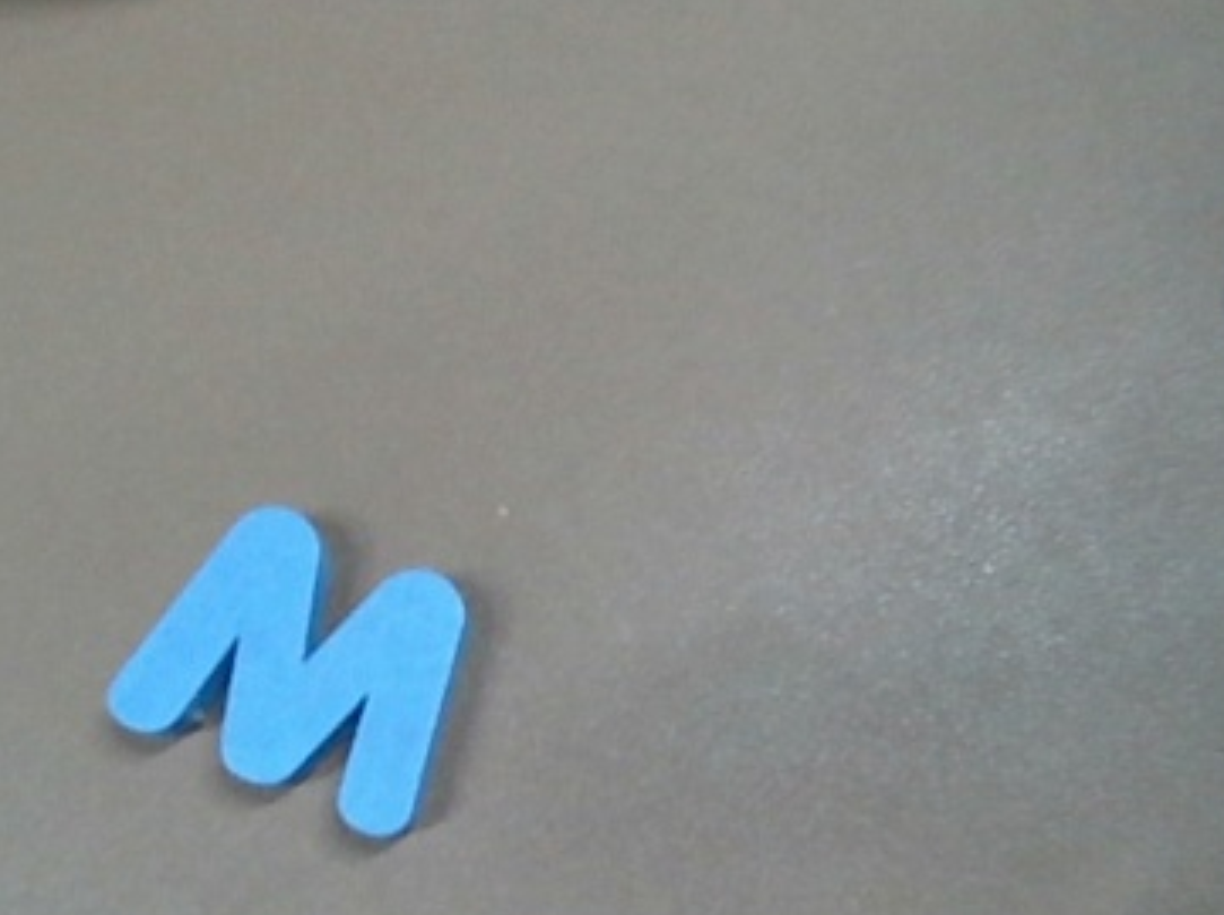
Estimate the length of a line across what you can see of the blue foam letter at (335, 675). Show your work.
Actual size ~ 3.5 cm
Edges: (175, 603), (437, 721)
Size in the image = sqrt((437 - 175)**2 + (721 - 603)**2) = 287 px
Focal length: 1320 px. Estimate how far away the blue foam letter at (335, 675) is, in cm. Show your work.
Depth = focal length * actual size / size in the image = 1320 * 3.5 / 287 = 16.1 cm
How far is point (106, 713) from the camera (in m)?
0.160
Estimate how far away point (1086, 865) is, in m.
0.161
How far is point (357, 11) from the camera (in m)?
0.186
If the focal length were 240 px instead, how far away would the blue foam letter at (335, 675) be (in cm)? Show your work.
Depth = focal length * actual size / size in the image = 240 * 3.5 / 287 = 2.9 cm
